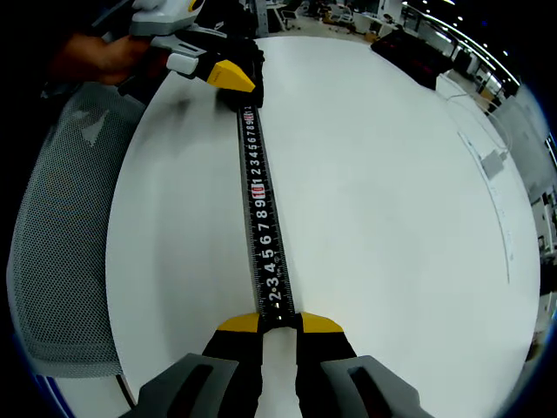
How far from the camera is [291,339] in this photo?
118 millimetres

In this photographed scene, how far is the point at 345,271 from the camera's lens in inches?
5.27

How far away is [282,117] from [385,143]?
0.121m

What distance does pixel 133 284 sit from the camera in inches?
5.28

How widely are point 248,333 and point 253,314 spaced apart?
0.020 meters

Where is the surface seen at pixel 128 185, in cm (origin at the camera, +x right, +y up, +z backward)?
(-19.0, 4.8, -17.0)

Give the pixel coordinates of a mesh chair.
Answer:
(62, 225)

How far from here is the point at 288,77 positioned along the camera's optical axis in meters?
0.213

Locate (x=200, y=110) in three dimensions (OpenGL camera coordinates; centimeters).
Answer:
(-10.8, 15.4, -20.1)

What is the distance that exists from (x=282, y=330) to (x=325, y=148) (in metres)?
0.166

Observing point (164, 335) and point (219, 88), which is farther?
point (219, 88)

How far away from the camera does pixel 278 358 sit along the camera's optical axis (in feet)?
0.375

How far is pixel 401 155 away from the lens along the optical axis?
16.5cm

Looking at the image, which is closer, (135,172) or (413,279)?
(413,279)

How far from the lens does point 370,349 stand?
0.369 ft

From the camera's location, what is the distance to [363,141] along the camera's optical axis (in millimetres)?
171

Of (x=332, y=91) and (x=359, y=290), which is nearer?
(x=359, y=290)

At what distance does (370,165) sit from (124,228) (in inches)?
10.64
